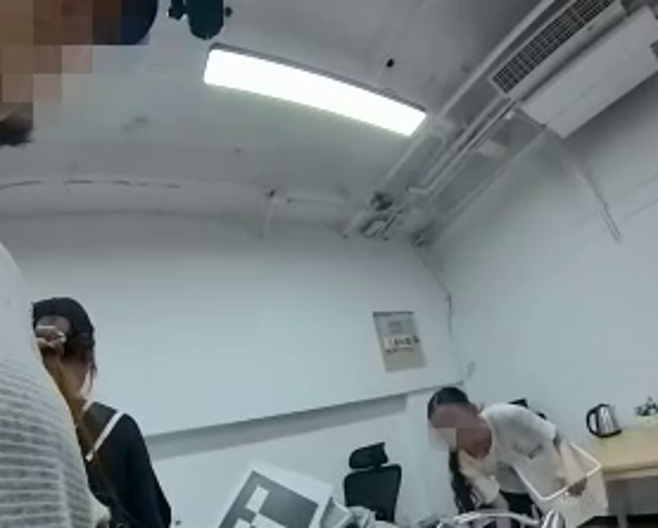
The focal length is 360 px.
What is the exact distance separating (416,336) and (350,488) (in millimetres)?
1486

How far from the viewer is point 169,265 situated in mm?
2637

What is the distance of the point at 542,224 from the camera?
256.6 centimetres

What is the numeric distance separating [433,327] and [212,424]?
212.2cm

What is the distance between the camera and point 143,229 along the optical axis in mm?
2698

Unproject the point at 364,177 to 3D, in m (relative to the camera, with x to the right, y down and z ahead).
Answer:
(0.293, -0.758, 3.198)

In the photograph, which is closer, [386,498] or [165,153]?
[386,498]

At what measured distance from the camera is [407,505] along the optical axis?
237.0 cm

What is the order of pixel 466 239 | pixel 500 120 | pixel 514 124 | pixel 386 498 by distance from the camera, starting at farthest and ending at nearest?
pixel 466 239
pixel 514 124
pixel 500 120
pixel 386 498

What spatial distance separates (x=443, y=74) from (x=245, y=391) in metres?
2.62

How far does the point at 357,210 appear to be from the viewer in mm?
3168

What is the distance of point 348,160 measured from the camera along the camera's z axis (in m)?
3.00

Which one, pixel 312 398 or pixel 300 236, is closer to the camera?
pixel 312 398

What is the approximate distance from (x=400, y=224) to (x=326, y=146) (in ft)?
3.60

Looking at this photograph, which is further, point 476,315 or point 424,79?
point 476,315

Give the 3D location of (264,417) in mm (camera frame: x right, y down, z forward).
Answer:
(-475, 1022, 2347)

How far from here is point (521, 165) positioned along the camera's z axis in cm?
280.5

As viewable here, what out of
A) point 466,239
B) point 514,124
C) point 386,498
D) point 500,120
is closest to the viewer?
point 386,498

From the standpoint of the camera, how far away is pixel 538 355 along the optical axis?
2449 mm

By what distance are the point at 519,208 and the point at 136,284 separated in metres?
2.97

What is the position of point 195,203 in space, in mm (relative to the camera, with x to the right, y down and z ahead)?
(-1002, -472, 2813)

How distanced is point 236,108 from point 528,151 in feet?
7.17

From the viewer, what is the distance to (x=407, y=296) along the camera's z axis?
3332 mm
